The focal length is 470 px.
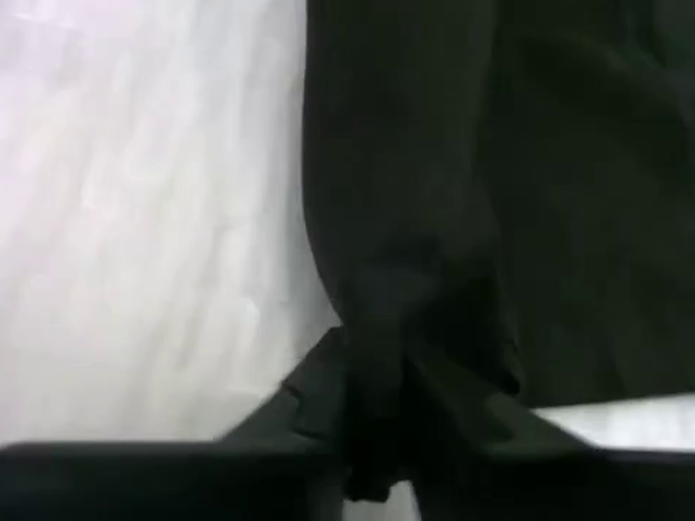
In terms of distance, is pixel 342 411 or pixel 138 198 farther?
pixel 138 198

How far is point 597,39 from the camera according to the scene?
17.3cm

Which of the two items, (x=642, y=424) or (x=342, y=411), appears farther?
(x=642, y=424)

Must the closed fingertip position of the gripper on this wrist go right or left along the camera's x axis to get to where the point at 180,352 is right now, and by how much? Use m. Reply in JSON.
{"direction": "left", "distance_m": 0.047}

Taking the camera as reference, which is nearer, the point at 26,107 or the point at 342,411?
the point at 342,411

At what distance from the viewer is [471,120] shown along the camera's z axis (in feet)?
0.481

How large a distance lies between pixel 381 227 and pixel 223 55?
0.254ft

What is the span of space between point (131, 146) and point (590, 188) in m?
0.140

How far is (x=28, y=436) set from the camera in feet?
0.321

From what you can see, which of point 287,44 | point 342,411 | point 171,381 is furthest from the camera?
point 287,44

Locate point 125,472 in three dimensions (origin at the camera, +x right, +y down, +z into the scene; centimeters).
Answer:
(-1.6, 1.6, 3.4)

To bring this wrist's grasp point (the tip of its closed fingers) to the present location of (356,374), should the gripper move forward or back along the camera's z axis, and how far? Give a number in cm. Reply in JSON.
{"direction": "back", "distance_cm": 2.3}

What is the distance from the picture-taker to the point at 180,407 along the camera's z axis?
0.107 meters

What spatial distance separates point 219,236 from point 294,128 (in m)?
0.042

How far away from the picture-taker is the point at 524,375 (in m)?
0.123

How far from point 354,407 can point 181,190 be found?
0.257ft

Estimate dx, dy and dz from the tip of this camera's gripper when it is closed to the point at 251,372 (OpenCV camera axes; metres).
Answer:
(-0.030, 0.008, 0.004)

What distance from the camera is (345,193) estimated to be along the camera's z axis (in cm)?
12.7

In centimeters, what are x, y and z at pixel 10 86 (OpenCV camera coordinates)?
(-9.3, -4.8, 12.5)

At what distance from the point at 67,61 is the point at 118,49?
0.048 feet

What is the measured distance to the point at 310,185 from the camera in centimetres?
12.7

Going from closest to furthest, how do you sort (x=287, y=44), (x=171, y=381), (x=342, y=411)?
(x=342, y=411), (x=171, y=381), (x=287, y=44)

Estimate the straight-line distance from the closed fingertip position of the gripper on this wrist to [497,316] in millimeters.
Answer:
37

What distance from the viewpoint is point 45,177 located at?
118 millimetres

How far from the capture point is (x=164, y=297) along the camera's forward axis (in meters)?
0.115

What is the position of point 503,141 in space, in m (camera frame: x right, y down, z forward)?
(0.050, -0.039, 0.154)

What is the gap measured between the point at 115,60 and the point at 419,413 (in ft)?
0.428
